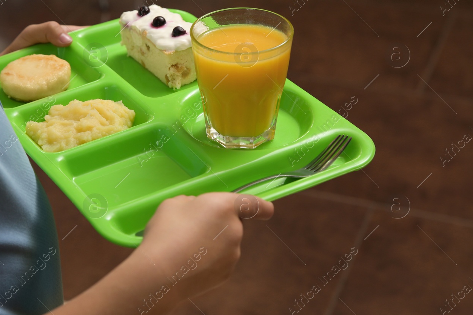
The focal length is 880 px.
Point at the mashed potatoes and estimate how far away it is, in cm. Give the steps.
Pixel: (79, 123)
Edge pixels: (28, 134), (134, 111)
Span in pixels = √((134 − 28)² + (134 − 111)²) = 108 px
Actual span ≈ 9.0 cm
Depth = focal length × actual span / span in pixels = 880 × 9.0 / 108 = 73.3 cm
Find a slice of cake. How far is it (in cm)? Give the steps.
Pixel: (159, 43)
Edge pixels: (131, 10), (191, 81)
Span in pixels = √((191 − 131)² + (81 − 10)²) = 93 px
Actual span ≈ 8.3 cm
Depth = focal length × actual span / span in pixels = 880 × 8.3 / 93 = 78.5 cm
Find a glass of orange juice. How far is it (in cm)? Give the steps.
Pixel: (242, 73)
Edge pixels: (239, 146), (243, 8)
Span in pixels = √((243 − 239)² + (146 − 8)²) = 138 px
Actual span ≈ 11.2 cm
Depth = focal length × actual span / span in pixels = 880 × 11.2 / 138 = 71.4 cm
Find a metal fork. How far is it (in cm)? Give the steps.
Pixel: (313, 165)
Edge pixels: (232, 191), (350, 140)
Span in pixels = √((350 − 232)² + (191 − 140)²) = 129 px
Actual span ≈ 10.0 cm
Depth = focal length × actual span / span in pixels = 880 × 10.0 / 129 = 68.2 cm
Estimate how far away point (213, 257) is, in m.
0.586
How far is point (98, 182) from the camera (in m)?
0.689
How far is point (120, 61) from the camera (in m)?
0.820
